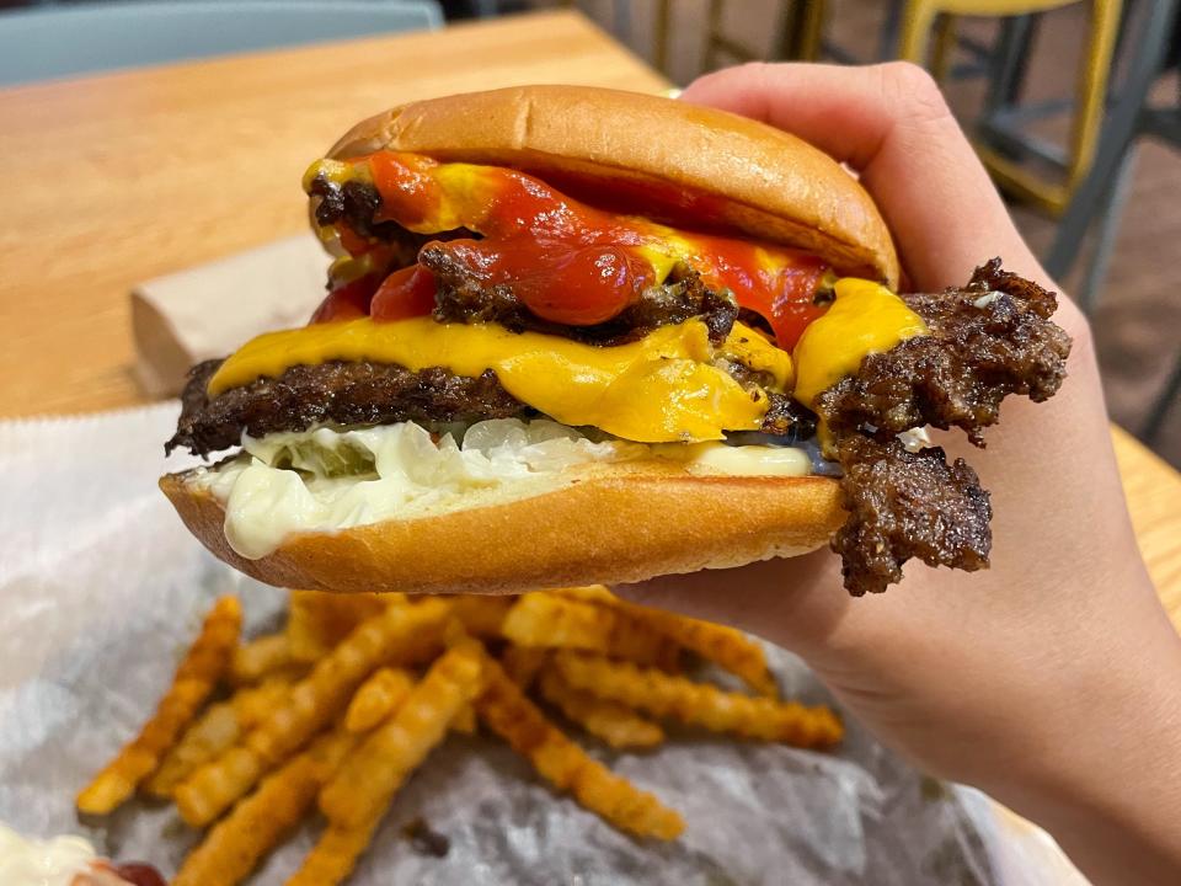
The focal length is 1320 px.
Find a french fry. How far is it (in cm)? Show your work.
Location: (699, 702)
Edges: (554, 662), (842, 736)
Apparent size = sqrt((842 - 554)^2 + (736 - 662)^2) = 297 px
Real size ≈ 6.1 cm
Depth = focal length * real size / apparent size = 1320 * 6.1 / 297 = 27.1 cm
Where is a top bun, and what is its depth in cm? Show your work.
Location: (653, 160)
Edges: (363, 121), (880, 214)
Apparent size = sqrt((880 - 363)^2 + (214 - 121)^2) = 525 px
Real size ≈ 8.6 cm
Depth = focal length * real size / apparent size = 1320 * 8.6 / 525 = 21.6 cm
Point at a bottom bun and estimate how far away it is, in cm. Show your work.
Location: (544, 537)
Edges: (214, 551), (844, 517)
Apparent size = sqrt((844 - 214)^2 + (551 - 517)^2) = 631 px
Real size ≈ 9.8 cm
Depth = focal length * real size / apparent size = 1320 * 9.8 / 631 = 20.5 cm
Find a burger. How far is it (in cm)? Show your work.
Location: (603, 363)
Edges: (191, 382), (1064, 339)
Apparent size = sqrt((1064 - 191)^2 + (382 - 339)^2) = 874 px
Real size ≈ 14.1 cm
Depth = focal length * real size / apparent size = 1320 * 14.1 / 874 = 21.3 cm
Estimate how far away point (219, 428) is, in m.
0.23
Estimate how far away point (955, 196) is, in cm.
25.1
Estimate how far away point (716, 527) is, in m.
0.20
